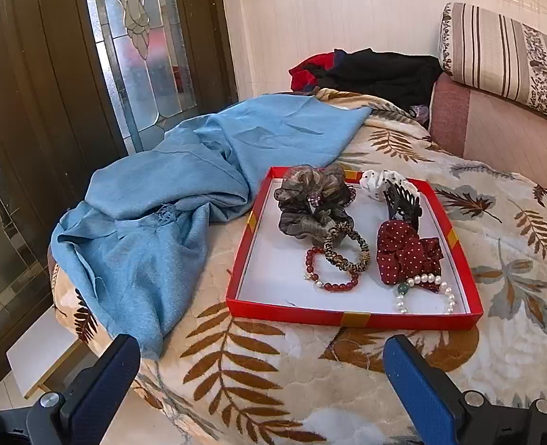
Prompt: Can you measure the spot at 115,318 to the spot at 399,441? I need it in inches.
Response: roughly 12.1 in

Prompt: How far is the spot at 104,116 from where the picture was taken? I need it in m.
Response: roughly 0.791 m

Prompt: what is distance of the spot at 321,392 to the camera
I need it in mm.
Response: roughly 216 mm

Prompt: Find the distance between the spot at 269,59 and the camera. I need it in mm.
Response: roughly 1143 mm

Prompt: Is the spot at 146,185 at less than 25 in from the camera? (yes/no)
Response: yes

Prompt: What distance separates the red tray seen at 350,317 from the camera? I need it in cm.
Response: roughly 24.6 cm

